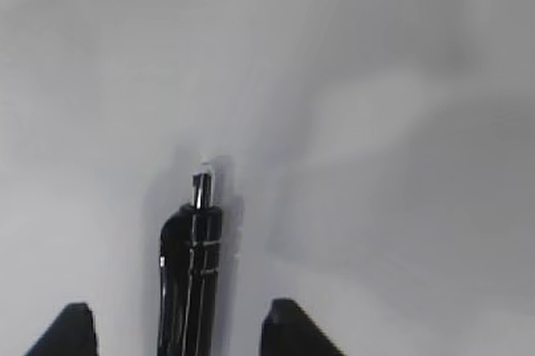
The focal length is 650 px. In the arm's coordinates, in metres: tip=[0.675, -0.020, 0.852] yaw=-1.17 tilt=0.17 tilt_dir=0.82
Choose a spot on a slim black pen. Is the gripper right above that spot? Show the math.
Slim black pen: pixel (190, 355)
Where the gripper would land: (184, 233)
Offset right in the image ≈ 0.002 m
Offset up in the image ≈ -0.033 m
Image right, in the arm's axes = (cos(yaw), sin(yaw)) = (cos(-1.17), sin(-1.17)) = (0.390, -0.921)
Image up, in the arm's axes = (-sin(yaw), cos(yaw)) = (0.921, 0.390)
Move = offset right × image right + offset up × image up = 0.002 × (0.390, -0.921) + (-0.033) × (0.921, 0.390) = (-0.030, -0.015) m
Goal = tip + move = (0.675, -0.020) + (-0.030, -0.015) = (0.645, -0.035) m
Distance to move = √((-0.030)² + (-0.015)²) = 0.034 m
Lined up (within 0.02 m)? 0.034 ≥ 0.02, so no
